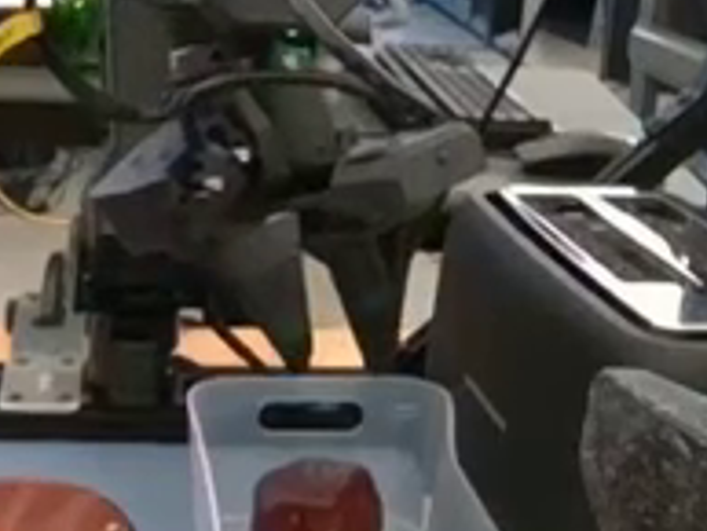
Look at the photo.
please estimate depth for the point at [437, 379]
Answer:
25.9 inches
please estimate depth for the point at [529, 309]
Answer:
21.8 inches
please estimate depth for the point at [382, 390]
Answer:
26.4 inches
